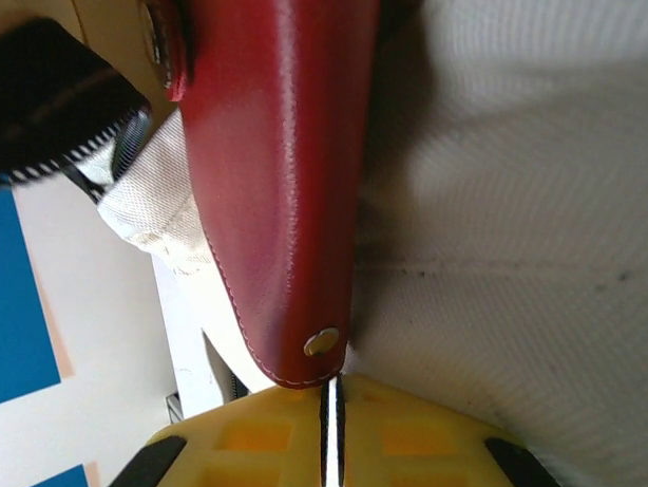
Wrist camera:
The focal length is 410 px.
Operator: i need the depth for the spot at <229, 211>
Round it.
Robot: Approximately 8 cm.
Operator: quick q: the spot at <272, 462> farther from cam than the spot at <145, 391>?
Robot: No.
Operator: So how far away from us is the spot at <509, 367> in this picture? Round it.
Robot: Approximately 6 cm.
